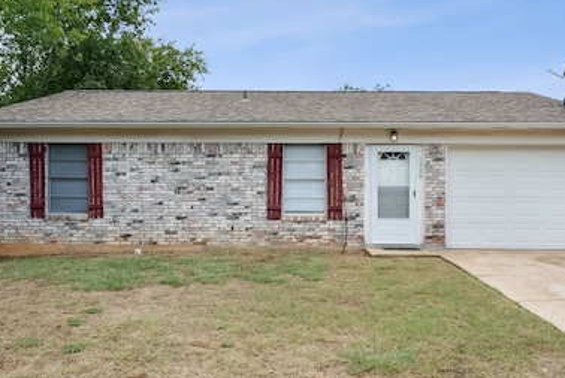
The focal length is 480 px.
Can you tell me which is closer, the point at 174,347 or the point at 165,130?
the point at 174,347

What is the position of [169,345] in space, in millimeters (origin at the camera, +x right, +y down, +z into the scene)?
(-934, 1303, 3856)

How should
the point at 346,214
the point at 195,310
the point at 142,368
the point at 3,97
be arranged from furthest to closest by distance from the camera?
the point at 3,97, the point at 346,214, the point at 195,310, the point at 142,368

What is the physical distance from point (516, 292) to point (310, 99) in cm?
764

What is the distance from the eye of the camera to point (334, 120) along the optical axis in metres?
9.86

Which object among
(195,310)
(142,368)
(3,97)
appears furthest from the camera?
(3,97)

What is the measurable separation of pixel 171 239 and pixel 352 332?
21.1 feet

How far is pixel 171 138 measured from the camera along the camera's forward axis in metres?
10.1

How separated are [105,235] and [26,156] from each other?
2.28 meters

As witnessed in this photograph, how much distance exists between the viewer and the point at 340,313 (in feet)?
16.0

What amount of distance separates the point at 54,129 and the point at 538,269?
9.34 meters

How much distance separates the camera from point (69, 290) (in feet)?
20.0

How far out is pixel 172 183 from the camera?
32.8 ft

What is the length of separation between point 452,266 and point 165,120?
20.1 feet

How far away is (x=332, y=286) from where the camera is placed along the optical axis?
6218mm

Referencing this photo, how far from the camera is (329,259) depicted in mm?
8542

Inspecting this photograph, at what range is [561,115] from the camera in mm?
10033

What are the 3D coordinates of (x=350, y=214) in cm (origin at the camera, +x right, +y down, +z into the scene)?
(141, 55, 989)

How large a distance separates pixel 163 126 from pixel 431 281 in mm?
6120

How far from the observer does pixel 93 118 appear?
992 cm

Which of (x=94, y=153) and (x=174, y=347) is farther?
(x=94, y=153)

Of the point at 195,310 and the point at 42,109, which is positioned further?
the point at 42,109

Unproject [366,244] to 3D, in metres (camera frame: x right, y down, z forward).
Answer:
(1.77, 1.17, 9.90)
